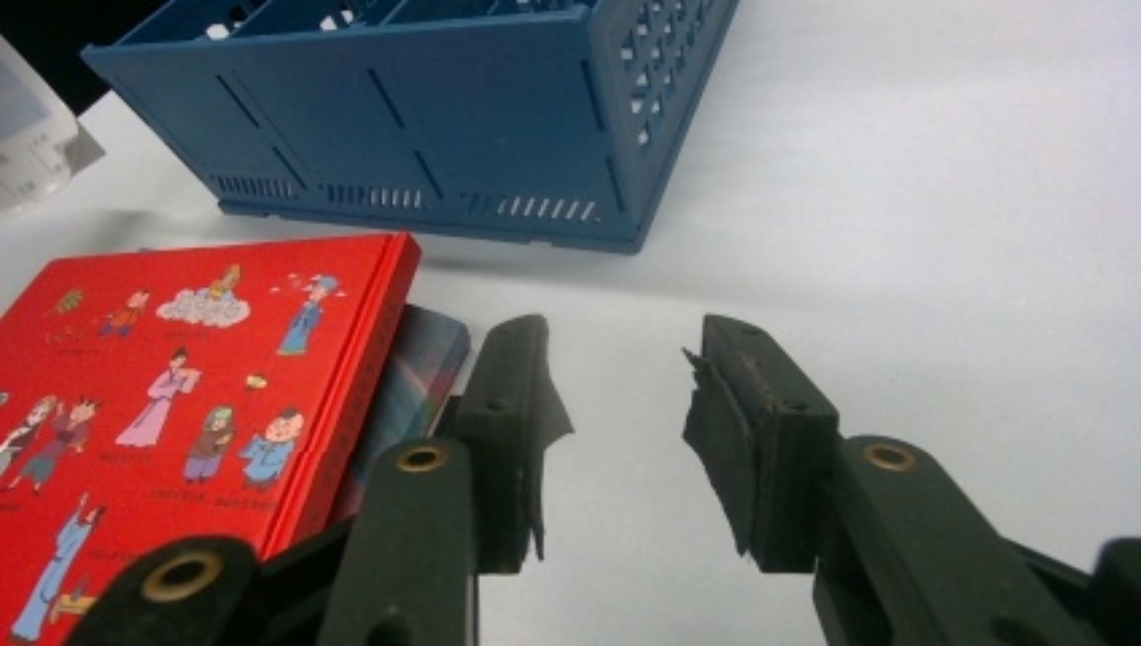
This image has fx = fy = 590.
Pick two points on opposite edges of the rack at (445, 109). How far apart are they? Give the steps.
True size ~ 26.2 cm
Edge pixels: (152, 127), (687, 127)
Apparent size = 687 - 152 = 535 px
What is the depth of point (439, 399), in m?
0.210
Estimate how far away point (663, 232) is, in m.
0.237
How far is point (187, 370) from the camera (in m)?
0.192
